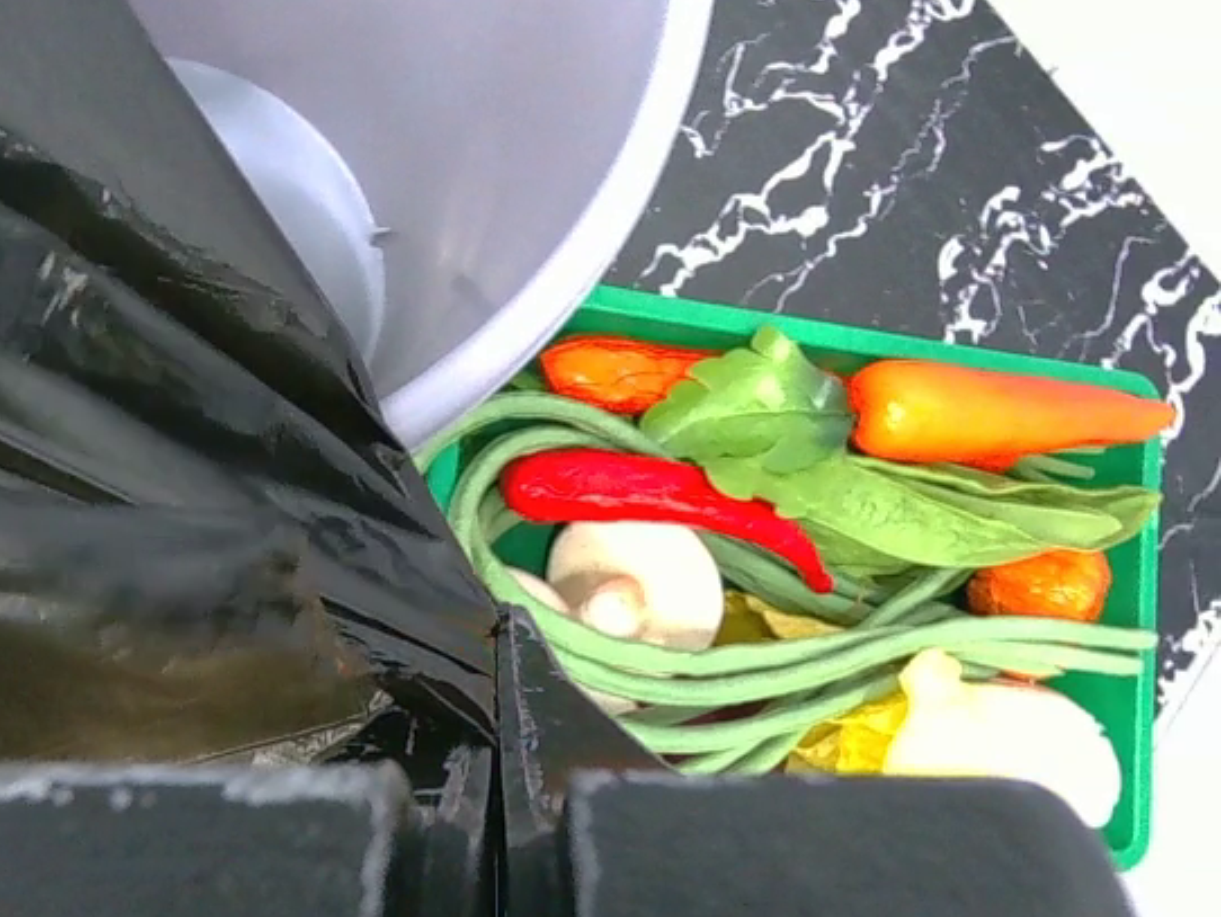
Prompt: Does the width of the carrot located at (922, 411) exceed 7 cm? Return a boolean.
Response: false

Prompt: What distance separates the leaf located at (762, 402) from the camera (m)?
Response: roughly 0.388 m

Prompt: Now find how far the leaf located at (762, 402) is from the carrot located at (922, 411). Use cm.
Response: roughly 6.9 cm

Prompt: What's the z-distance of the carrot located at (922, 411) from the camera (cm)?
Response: roughly 38.4 cm

